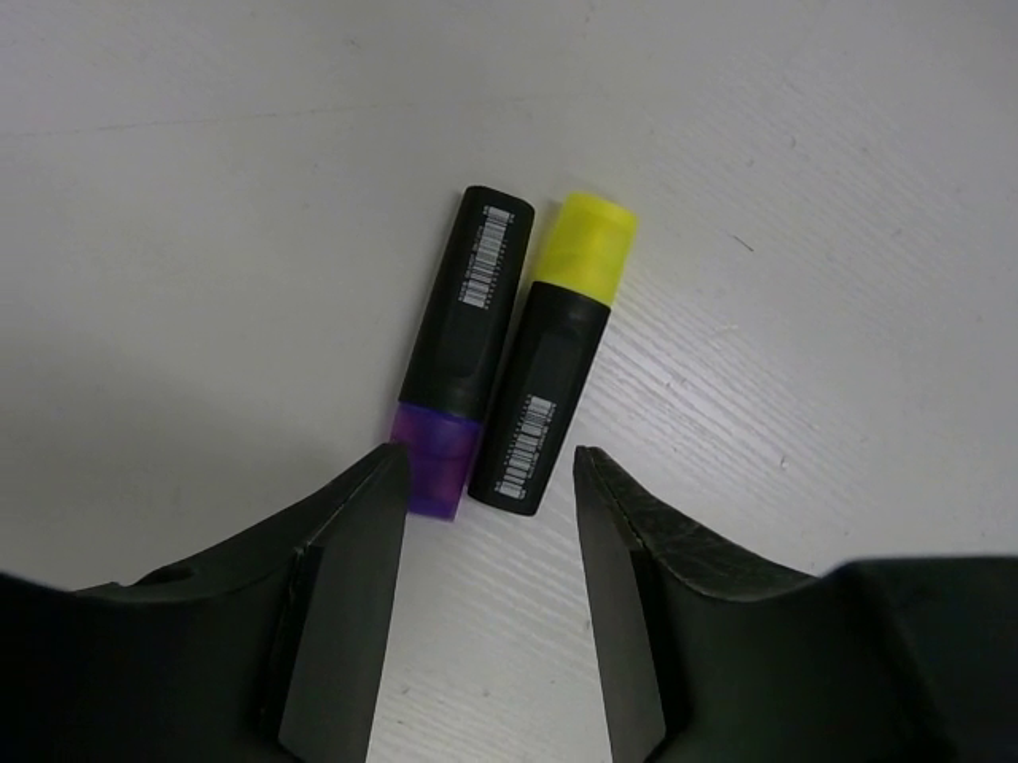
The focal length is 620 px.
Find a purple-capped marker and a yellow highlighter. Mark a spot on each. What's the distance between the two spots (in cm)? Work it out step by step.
Purple-capped marker: at (462, 337), depth ≈ 19.2 cm
Yellow highlighter: at (581, 263), depth ≈ 19.9 cm
Gap in the image plane ≈ 4.5 cm
Depth gap = 19.9 - 19.2 = 0.7 cm
Straight-line distance = sqrt(gap in the image plane^2 + depth gap^2) = sqrt(4.5^2 + 0.7^2) = 4.6 cm
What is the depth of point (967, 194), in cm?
24.9
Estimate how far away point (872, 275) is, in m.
0.239
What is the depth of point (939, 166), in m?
0.246
